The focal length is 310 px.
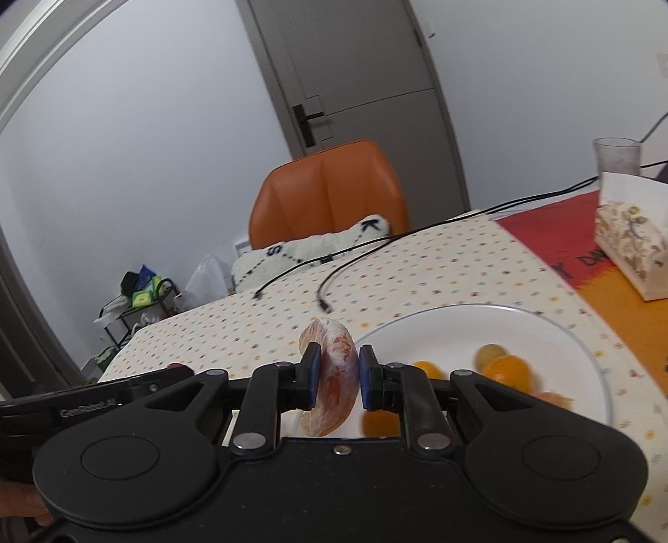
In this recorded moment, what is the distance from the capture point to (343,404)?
0.12m

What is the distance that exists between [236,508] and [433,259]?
0.41 m

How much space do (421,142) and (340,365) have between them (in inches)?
66.66

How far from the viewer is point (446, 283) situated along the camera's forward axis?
1.172ft

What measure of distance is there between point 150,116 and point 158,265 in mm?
940

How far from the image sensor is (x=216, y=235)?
1758 mm

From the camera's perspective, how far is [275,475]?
0.05m

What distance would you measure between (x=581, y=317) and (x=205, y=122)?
1.79 metres

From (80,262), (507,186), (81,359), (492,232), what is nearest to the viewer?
(492,232)

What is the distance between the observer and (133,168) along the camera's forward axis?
154.9 centimetres

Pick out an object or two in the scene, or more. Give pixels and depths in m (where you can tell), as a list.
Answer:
- patterned box [628,246]
- white plate [439,330]: 0.251 m
- cup [618,155]
- pink peeled citrus segment [334,372]: 0.124 m

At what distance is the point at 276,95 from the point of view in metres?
1.44

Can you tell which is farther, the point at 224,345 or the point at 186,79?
the point at 186,79

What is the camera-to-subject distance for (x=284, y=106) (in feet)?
4.83

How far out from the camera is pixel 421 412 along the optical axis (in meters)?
0.07

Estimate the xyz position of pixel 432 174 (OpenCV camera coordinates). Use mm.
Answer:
(551, -549, 1647)

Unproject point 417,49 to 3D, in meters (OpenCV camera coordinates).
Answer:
(0.443, -1.204, 1.346)

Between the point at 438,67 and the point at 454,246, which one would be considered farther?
the point at 438,67
